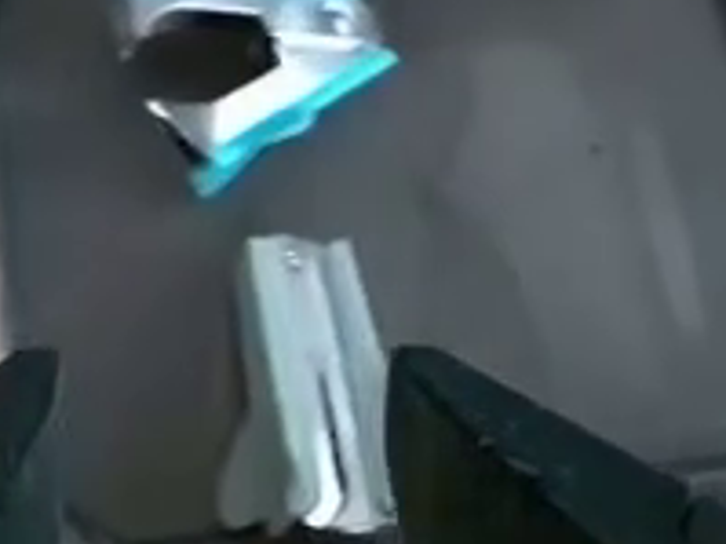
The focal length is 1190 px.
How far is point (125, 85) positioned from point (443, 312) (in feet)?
0.251

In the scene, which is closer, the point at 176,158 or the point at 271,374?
the point at 271,374

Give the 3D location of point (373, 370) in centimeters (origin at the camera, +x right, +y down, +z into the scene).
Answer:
(0.1, 1.6, 20.5)

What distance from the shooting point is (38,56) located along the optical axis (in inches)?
8.70

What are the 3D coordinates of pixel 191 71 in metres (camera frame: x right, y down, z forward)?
(-0.031, -0.036, 0.211)

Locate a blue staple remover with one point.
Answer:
(242, 49)

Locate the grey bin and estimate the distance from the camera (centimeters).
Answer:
(34, 49), 22.1 centimeters

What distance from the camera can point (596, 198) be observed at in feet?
0.850

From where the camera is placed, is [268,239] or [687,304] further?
[687,304]

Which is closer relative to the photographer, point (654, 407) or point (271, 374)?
point (271, 374)

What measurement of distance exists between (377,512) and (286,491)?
15 mm

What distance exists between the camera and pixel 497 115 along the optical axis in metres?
0.256

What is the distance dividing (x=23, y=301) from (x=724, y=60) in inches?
6.53

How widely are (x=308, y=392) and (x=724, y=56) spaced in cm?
13.8

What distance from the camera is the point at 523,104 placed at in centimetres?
25.9

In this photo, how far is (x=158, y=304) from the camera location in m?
0.218

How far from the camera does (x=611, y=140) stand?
0.867ft

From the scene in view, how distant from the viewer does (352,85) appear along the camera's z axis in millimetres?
227

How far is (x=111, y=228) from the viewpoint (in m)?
0.219
